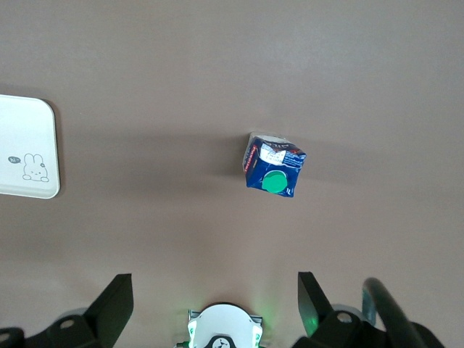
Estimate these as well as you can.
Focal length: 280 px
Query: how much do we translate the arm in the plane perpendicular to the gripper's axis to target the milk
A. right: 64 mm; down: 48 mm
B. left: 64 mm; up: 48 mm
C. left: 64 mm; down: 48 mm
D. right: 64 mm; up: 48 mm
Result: D. right: 64 mm; up: 48 mm
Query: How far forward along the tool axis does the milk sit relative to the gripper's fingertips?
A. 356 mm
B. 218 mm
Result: B. 218 mm
